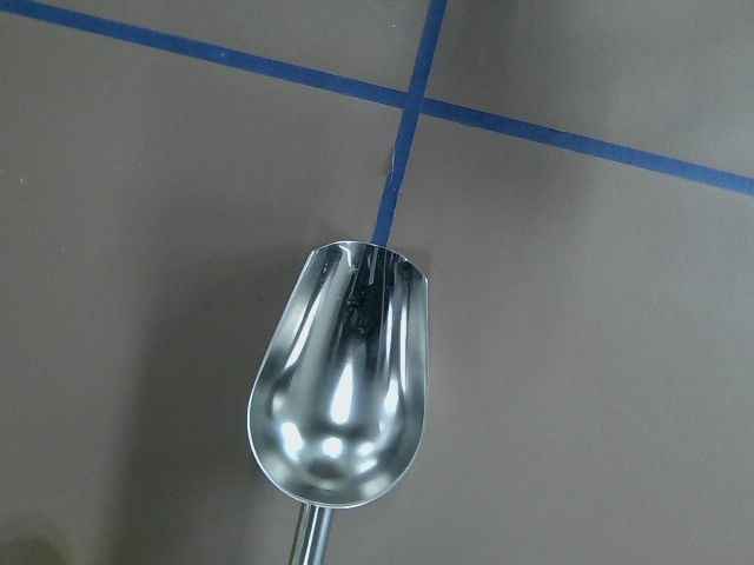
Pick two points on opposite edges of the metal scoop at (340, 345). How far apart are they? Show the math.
Physical size ≈ 16.5 cm
Edges: (328, 525), (348, 241)
Apparent size = √((348 − 328)² + (525 − 241)²) = 285 px
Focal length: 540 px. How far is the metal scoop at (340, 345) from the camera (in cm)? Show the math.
Depth = focal length × physical size / apparent size = 540 × 16.5 / 285 = 31.3 cm
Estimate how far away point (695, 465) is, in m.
0.342
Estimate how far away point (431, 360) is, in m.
0.339
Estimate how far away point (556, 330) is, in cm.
33.7
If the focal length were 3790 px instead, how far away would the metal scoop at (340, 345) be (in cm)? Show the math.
Depth = focal length × physical size / apparent size = 3790 × 16.5 / 285 = 219.4 cm
